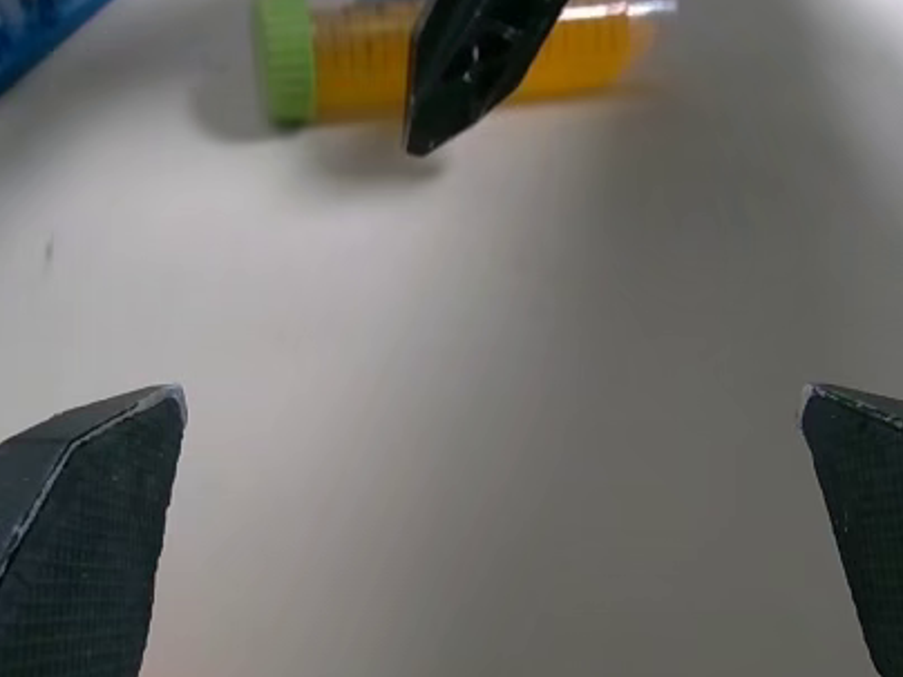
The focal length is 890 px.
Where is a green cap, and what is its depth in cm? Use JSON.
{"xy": [280, 7], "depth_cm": 21.8}
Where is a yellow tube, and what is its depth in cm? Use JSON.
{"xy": [334, 63], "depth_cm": 22.4}
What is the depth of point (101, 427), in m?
0.079
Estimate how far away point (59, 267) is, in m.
0.191
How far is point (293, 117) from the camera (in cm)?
23.0
